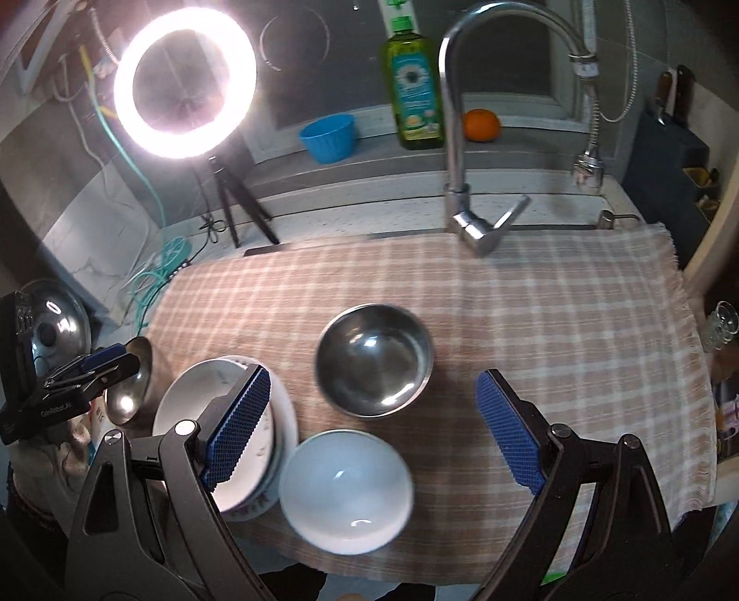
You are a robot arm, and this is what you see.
Depth of the orange at pixel (480, 125) from the viewer? In centimetres, please. Round it. Write numbers in words.
Forty-one centimetres.
For the log: distance between the white bowl at pixel (347, 493) and the orange at pixel (480, 125)? In centimetres, please. Round it. Write numbers in words.
Fifty-six centimetres.
Give me the depth of the blue tub at pixel (330, 137). In centimetres, please. Round it. Write numbers in words.
Forty-five centimetres.
